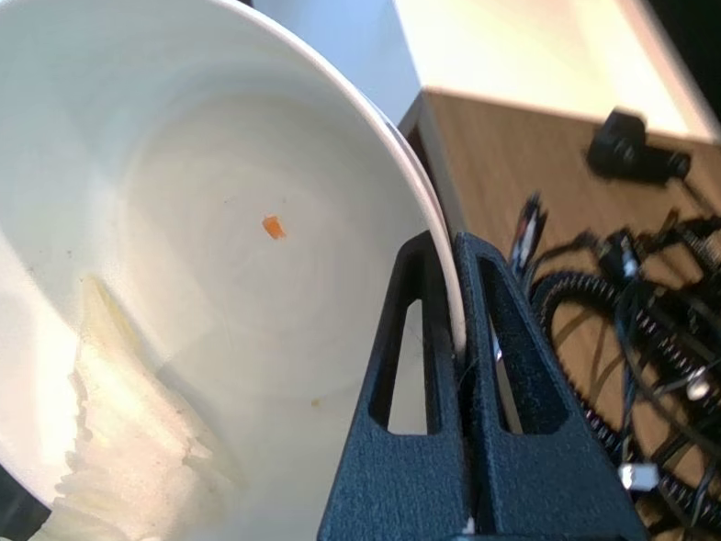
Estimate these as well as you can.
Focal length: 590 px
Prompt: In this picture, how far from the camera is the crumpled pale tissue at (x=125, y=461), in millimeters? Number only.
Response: 174

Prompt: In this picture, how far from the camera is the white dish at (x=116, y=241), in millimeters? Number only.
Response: 183

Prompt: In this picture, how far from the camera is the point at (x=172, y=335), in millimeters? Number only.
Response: 190

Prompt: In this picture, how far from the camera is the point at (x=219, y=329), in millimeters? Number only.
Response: 188

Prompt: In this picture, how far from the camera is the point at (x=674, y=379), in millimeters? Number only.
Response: 373

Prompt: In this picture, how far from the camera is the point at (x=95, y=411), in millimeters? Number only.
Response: 177

